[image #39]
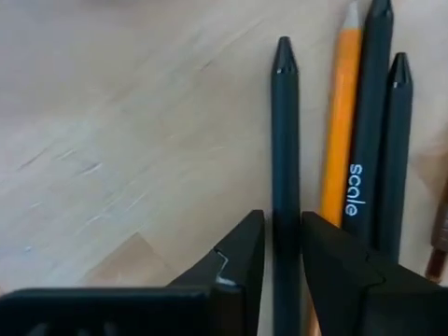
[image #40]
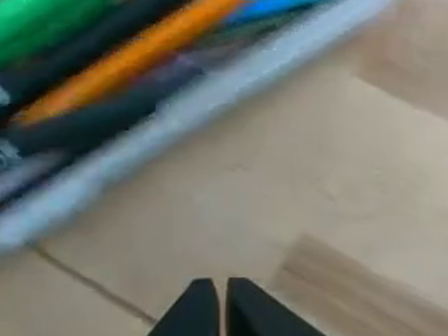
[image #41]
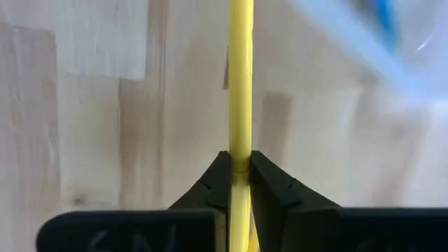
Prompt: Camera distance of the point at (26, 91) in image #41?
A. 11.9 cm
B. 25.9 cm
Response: A. 11.9 cm

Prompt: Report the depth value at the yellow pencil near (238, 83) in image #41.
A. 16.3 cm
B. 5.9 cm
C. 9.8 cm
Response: C. 9.8 cm

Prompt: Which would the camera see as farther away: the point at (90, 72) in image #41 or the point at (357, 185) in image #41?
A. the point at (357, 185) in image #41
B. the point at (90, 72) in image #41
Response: A. the point at (357, 185) in image #41

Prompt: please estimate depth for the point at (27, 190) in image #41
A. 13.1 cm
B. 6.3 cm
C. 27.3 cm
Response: A. 13.1 cm

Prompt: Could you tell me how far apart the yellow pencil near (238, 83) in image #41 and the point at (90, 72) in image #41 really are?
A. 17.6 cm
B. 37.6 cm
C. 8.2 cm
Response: C. 8.2 cm

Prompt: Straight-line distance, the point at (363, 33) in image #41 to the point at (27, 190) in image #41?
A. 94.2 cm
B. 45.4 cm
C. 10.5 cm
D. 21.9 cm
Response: D. 21.9 cm

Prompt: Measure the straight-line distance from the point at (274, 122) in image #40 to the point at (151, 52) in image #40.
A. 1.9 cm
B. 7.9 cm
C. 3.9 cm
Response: C. 3.9 cm

